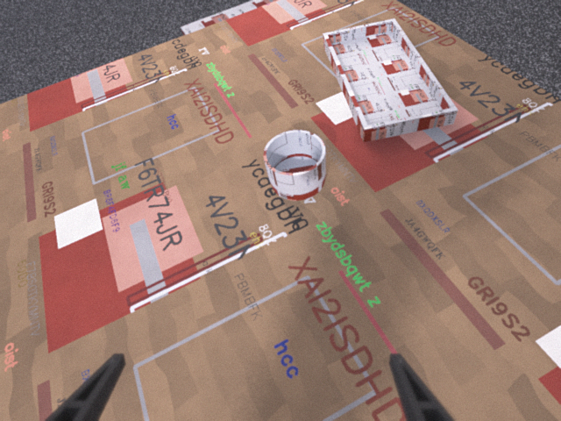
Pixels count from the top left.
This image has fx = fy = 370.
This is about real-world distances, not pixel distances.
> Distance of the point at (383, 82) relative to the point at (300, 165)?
16.3cm
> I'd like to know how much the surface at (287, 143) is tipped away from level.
89 deg
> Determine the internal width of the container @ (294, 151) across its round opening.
5.4cm
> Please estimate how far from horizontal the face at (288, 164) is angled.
1 deg
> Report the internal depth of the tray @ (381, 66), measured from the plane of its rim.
1.4cm
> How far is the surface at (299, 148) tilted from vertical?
2 deg
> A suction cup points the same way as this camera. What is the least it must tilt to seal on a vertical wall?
54 deg
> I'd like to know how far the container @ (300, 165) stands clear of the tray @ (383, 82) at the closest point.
5.6cm
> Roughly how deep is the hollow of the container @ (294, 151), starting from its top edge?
3.4cm
